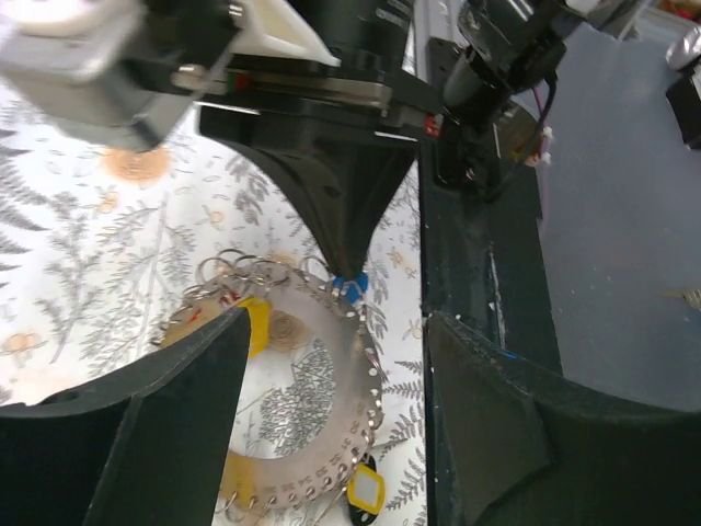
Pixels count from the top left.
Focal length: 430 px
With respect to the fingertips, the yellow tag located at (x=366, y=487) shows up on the right side of the frame.
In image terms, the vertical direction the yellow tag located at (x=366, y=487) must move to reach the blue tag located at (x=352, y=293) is up.
